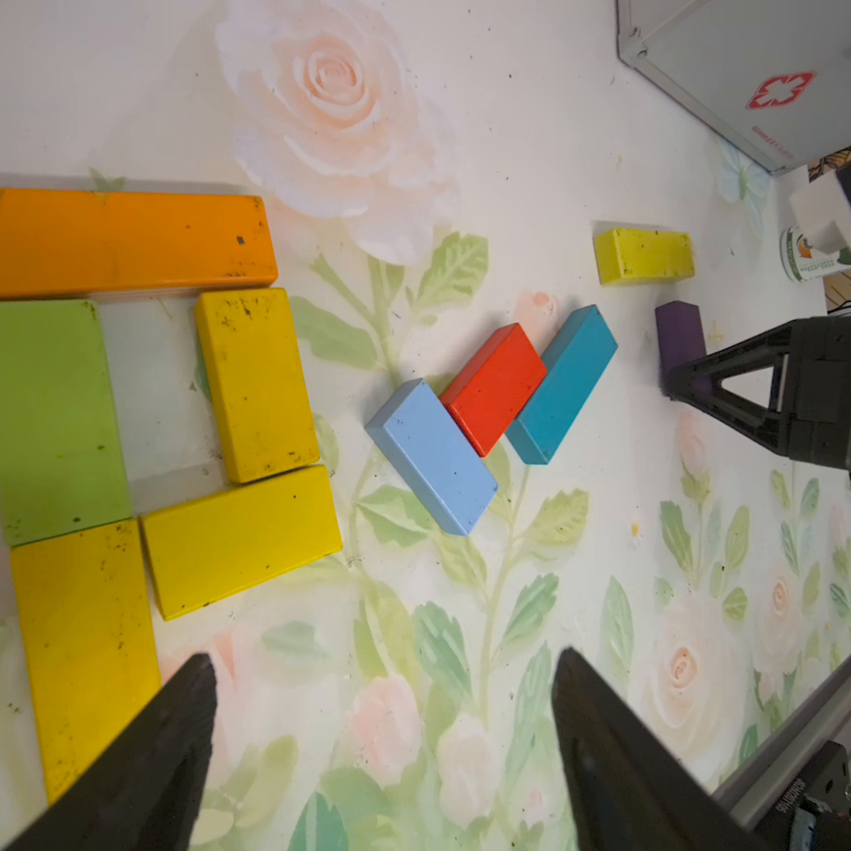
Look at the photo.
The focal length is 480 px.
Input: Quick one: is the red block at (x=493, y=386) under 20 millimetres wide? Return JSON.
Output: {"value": false}
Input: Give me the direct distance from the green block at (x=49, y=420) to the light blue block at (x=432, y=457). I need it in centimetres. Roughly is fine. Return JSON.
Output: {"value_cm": 13}
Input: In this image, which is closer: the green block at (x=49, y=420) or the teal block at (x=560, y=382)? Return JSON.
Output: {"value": "green block"}
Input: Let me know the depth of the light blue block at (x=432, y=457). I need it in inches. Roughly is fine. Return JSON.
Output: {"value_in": 8}
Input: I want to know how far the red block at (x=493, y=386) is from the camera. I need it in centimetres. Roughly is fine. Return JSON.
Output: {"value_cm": 22}
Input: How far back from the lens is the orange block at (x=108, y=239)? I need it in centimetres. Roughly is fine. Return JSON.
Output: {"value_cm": 14}
